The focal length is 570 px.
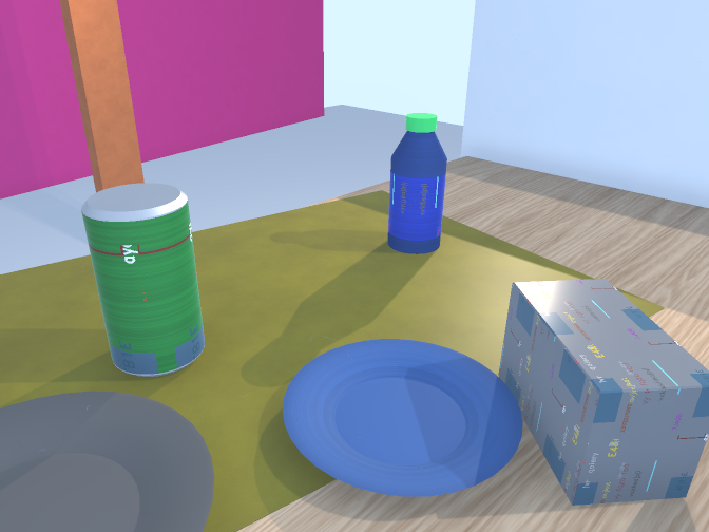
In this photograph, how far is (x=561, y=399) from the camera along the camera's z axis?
1.003 ft

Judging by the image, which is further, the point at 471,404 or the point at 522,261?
the point at 522,261

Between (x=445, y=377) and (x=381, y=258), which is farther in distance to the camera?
(x=381, y=258)

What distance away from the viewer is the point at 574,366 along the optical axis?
29.1 cm

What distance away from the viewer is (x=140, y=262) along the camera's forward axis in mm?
350

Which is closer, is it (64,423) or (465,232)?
(64,423)

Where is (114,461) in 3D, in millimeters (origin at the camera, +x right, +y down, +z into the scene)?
(-135, 110, 314)

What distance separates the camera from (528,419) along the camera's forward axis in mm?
351

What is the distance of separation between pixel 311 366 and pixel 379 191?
0.427 m

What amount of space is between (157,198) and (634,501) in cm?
32.5

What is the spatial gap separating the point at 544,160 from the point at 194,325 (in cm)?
63.6

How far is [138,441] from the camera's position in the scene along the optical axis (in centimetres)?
32.0

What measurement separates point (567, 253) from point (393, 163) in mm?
203

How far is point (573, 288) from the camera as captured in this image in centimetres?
36.0

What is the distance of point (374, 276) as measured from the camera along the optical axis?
0.538 meters

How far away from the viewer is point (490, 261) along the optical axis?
571 millimetres

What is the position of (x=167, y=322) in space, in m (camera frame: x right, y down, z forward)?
(-0.125, 0.038, 0.374)
